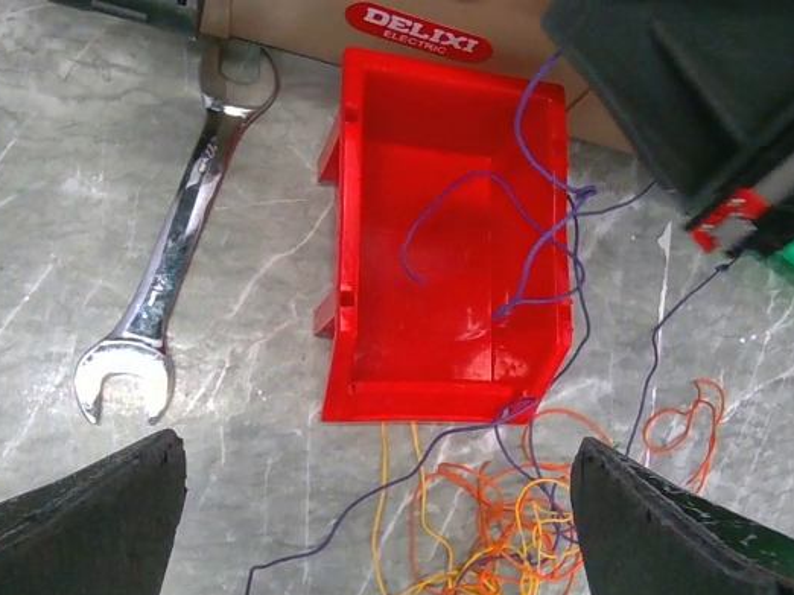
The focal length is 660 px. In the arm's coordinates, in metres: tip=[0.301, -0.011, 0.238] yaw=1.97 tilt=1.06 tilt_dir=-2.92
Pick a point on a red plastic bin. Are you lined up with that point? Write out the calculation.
Red plastic bin: at (431, 364)
Spot straight below the gripper: (270, 456)
Offset right in the image ≈ 0.092 m
Offset up in the image ≈ 0.056 m
Image right, in the arm's axes = (cos(yaw), sin(yaw)) = (cos(1.97), sin(1.97)) = (-0.389, 0.921)
Image up, in the arm's axes = (-sin(yaw), cos(yaw)) = (-0.921, -0.389)
Move = offset right × image right + offset up × image up = 0.092 × (-0.389, 0.921) + 0.056 × (-0.921, -0.389) = (-0.087, 0.063) m
New position = tip + move = (0.301, -0.011) + (-0.087, 0.063) = (0.214, 0.052) m
Length of the move = √((-0.087)² + 0.063²) = 0.107 m
Lined up (within 0.02 m)? 0.107 ≥ 0.02, so no
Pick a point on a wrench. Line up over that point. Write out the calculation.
Wrench: at (130, 353)
Spot straight below the gripper: (270, 456)
Offset right in the image ≈ -0.076 m
Offset up in the image ≈ 0.052 m
Image right, in the arm's axes = (cos(yaw), sin(yaw)) = (cos(1.97), sin(1.97)) = (-0.389, 0.921)
Image up, in the arm's axes = (-sin(yaw), cos(yaw)) = (-0.921, -0.389)
Move = offset right × image right + offset up × image up = -0.076 × (-0.389, 0.921) + 0.052 × (-0.921, -0.389) = (-0.018, -0.090) m
New position = tip + move = (0.301, -0.011) + (-0.018, -0.090) = (0.283, -0.101) m
Length of the move = √((-0.018)² + (-0.090)²) = 0.092 m
Lined up to begin with (within 0.02 m)? 0.092 ≥ 0.02, so no
